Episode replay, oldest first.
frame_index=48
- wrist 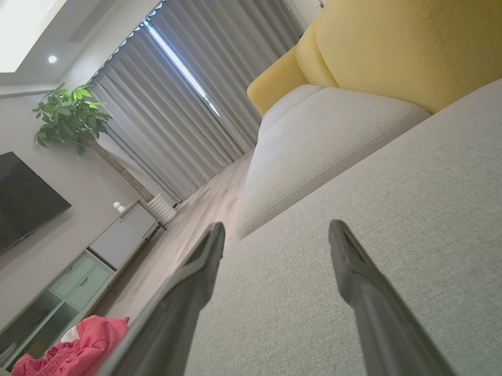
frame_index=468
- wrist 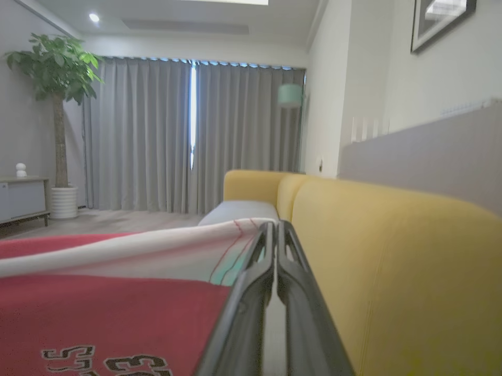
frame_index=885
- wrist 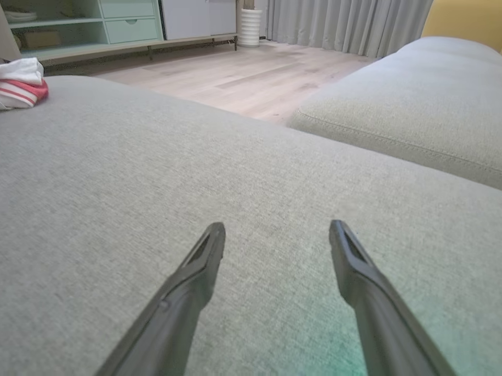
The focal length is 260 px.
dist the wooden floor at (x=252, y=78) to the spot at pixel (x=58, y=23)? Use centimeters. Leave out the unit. 123
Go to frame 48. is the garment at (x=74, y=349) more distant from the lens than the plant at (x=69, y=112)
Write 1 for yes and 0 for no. 0
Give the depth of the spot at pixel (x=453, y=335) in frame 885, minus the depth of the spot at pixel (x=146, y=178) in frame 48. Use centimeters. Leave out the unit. -401
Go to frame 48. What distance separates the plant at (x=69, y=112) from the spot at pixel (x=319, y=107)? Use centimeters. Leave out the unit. 294
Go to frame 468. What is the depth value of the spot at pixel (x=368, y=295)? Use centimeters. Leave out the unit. 43
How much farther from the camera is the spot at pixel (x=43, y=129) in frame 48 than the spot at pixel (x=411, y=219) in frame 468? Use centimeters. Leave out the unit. 254
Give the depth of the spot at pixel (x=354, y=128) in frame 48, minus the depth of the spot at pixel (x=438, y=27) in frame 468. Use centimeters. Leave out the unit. -49
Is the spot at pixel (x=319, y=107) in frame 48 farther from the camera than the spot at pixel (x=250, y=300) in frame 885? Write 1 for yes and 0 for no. 1
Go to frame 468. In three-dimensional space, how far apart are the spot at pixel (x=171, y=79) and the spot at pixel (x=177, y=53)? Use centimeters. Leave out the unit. 33
